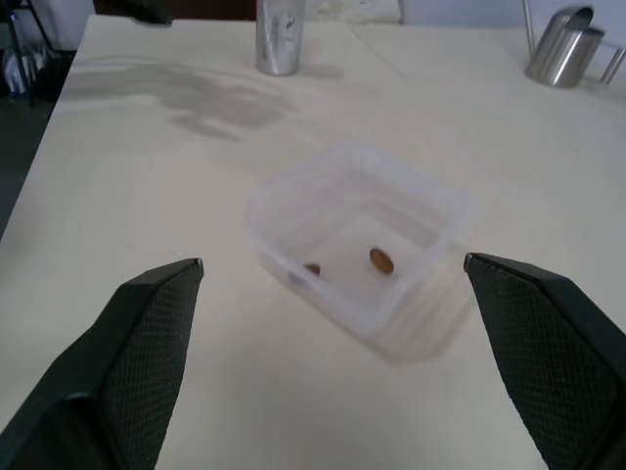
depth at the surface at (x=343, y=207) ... 29.2 cm.
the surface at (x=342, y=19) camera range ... 109.3 cm.
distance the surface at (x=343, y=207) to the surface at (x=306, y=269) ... 7.7 cm.
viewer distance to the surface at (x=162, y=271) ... 8.5 cm.
